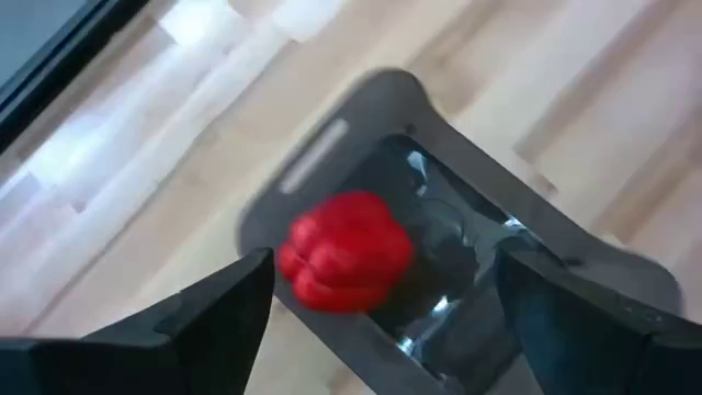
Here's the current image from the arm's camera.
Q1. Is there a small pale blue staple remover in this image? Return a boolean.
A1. false

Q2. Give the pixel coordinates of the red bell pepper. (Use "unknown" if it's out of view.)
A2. 346,251

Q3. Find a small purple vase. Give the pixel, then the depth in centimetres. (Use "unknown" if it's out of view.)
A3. unknown

